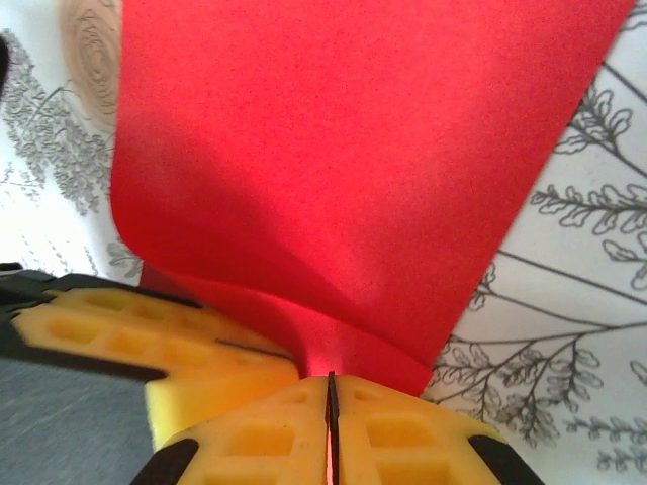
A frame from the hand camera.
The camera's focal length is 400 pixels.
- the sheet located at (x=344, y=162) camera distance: 77 millimetres
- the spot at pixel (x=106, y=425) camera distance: 72 millimetres
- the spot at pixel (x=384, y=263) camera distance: 78 millimetres
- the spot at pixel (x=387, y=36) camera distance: 64 millimetres
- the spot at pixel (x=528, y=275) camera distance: 64 millimetres
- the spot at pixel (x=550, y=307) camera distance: 64 millimetres
